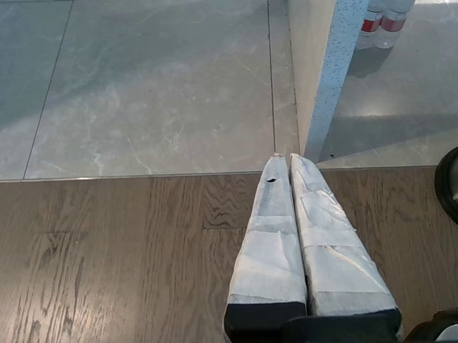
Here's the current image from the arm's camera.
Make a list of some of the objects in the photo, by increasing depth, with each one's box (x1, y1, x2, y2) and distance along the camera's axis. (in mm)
clear plastic water bottle: [375, 0, 415, 49], 787 mm
clear plastic water bottle: [356, 0, 385, 50], 797 mm

